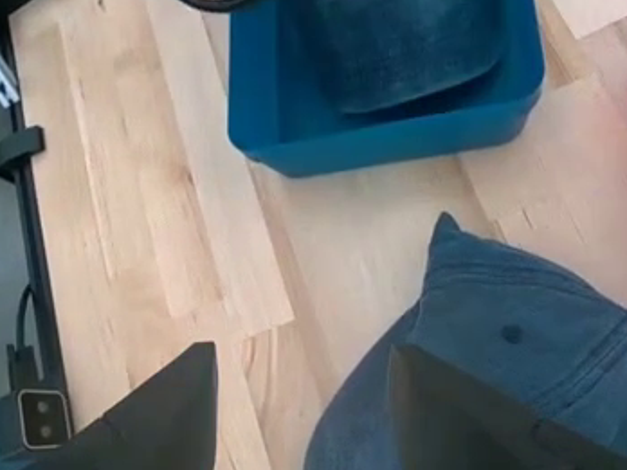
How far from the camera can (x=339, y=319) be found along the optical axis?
0.392 metres

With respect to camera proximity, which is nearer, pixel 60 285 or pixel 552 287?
pixel 552 287

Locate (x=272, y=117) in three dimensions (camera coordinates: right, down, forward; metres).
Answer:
(-0.028, -0.078, 0.395)

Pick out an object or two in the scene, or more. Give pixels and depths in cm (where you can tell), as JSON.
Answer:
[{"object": "darker blue hat", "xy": [402, 22], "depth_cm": 38.4}, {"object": "faded blue denim cap", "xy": [528, 393]}]

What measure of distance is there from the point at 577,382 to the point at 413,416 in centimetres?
21.4

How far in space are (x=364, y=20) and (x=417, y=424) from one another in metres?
0.344

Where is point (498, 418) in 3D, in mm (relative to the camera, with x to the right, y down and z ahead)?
(24, 24, 77)

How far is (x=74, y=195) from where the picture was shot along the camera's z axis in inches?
19.44

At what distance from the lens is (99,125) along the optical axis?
50.7cm

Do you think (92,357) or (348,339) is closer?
(348,339)

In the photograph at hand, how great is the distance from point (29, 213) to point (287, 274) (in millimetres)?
259

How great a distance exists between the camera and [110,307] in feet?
1.477

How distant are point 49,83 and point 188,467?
0.552 meters

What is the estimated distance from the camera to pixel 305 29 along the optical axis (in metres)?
0.415

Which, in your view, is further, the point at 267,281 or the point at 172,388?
the point at 267,281

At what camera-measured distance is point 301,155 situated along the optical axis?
14.83 inches

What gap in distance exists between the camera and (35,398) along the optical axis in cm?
40.3

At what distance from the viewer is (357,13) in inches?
15.52
